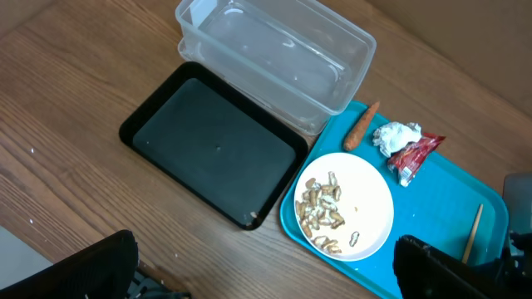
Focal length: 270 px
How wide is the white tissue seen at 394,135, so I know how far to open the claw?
around 53 mm

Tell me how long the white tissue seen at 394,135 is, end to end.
around 88 mm

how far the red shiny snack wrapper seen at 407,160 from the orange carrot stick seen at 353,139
around 114 mm

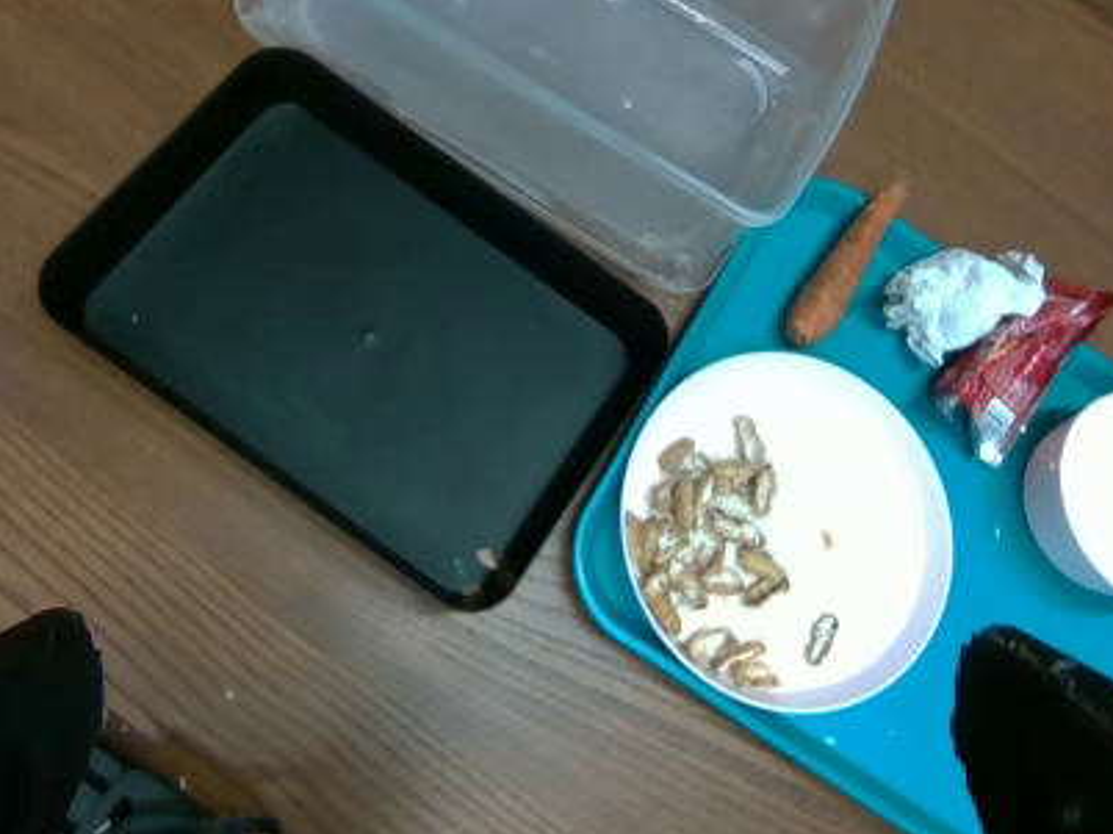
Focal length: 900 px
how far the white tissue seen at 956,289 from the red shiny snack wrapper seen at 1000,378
around 58 mm

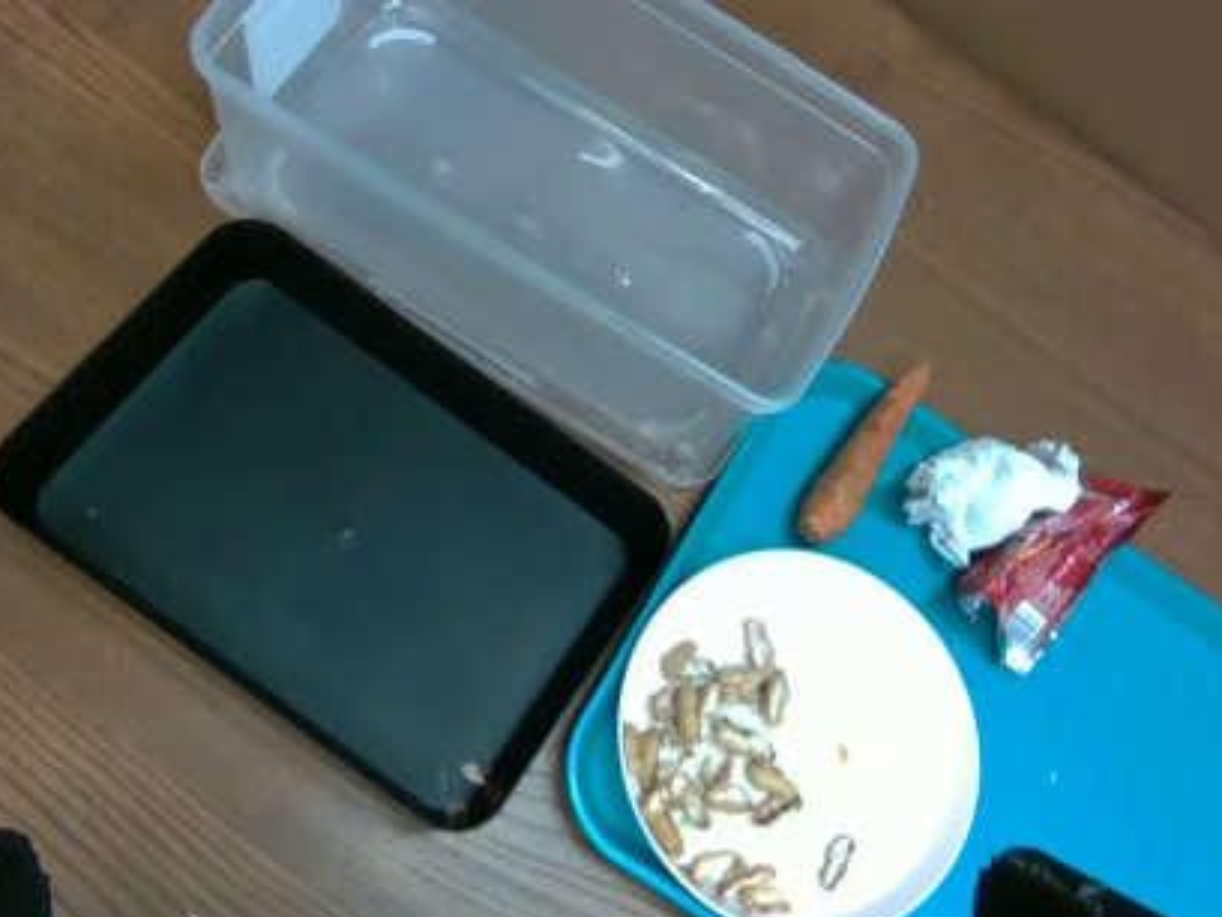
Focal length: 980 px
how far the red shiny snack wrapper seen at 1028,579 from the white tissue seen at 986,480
around 57 mm

